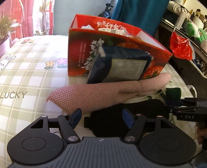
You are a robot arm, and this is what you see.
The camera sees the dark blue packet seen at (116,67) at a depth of 18.2 cm.
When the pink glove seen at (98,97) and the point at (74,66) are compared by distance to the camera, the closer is the pink glove seen at (98,97).
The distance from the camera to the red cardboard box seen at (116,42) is 18.8 cm.
